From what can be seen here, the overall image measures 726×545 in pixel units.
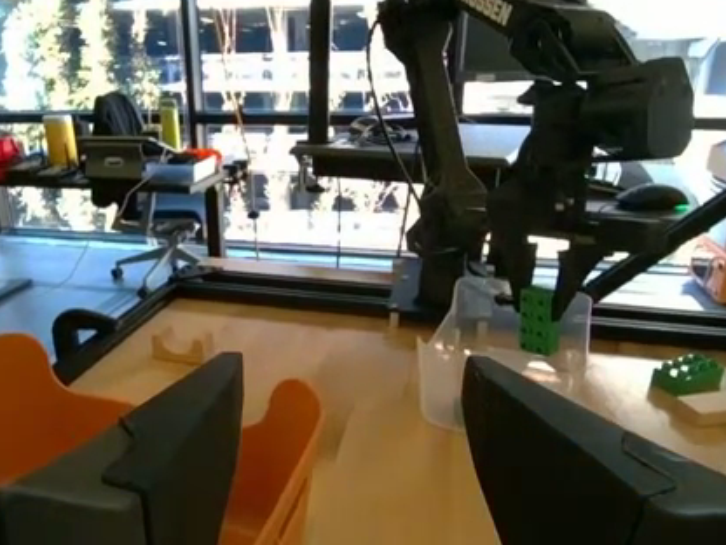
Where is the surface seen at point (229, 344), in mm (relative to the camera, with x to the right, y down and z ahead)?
(-159, 86, 654)

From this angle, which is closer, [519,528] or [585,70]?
[519,528]

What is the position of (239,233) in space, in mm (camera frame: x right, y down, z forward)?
(-772, -244, 3459)

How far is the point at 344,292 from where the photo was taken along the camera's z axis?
30.90 inches

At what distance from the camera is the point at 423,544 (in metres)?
0.394

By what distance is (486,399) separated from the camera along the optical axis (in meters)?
0.094

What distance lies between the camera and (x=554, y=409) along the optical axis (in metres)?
0.083

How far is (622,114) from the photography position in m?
0.483

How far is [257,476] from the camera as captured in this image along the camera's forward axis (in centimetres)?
37.8

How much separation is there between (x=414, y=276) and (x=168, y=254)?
2667mm

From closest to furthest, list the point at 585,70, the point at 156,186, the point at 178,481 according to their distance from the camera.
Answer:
the point at 178,481, the point at 585,70, the point at 156,186

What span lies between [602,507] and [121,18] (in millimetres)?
3793

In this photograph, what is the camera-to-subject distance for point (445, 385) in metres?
0.513

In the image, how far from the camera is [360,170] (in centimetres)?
120.3

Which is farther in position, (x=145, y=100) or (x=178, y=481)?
(x=145, y=100)

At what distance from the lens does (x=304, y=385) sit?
34.9 centimetres

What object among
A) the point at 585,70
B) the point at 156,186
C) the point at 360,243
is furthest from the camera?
the point at 360,243

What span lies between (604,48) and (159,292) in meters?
0.583

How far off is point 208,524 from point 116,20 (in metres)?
3.783

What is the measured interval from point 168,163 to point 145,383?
67.36 inches

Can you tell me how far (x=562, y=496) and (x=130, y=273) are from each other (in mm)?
3497

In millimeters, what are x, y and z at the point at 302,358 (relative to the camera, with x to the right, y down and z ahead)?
(-69, 97, 631)
